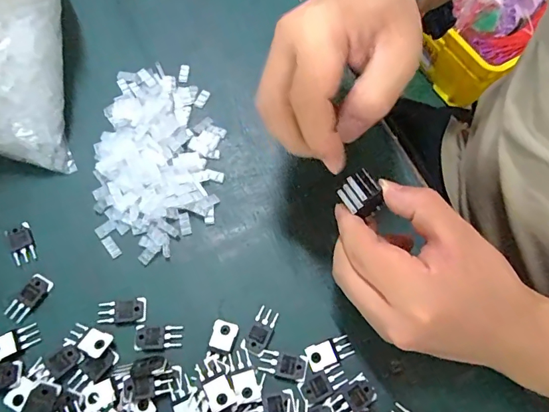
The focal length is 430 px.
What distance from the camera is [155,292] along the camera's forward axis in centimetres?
29.4

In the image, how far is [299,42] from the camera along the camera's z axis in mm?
226

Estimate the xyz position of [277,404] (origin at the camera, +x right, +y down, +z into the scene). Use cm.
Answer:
(0.2, 12.1, 25.9)

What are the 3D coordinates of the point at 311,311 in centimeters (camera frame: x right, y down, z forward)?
(2.5, 7.2, 28.6)

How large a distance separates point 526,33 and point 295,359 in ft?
4.254

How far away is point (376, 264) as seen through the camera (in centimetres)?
23.0

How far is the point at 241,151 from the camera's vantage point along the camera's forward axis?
0.340m

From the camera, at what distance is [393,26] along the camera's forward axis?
227 mm

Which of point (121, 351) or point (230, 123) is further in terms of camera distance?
point (230, 123)

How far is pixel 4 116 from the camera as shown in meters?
0.306

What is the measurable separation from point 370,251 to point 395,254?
0.047 feet

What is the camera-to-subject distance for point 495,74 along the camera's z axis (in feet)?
3.486

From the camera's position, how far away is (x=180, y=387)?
26.6 cm

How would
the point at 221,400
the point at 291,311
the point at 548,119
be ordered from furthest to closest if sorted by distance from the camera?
the point at 548,119 > the point at 291,311 > the point at 221,400

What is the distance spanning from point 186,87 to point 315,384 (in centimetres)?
25.3

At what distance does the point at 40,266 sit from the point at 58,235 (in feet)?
0.079

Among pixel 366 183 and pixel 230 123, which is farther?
pixel 230 123

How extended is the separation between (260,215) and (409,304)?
136 mm

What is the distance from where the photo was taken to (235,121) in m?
0.351

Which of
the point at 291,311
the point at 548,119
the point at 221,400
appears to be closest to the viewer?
the point at 221,400

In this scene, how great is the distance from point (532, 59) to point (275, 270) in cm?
27.2

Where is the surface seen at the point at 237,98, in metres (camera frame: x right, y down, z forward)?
(-0.031, -0.092, 0.364)

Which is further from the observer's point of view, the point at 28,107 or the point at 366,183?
the point at 28,107
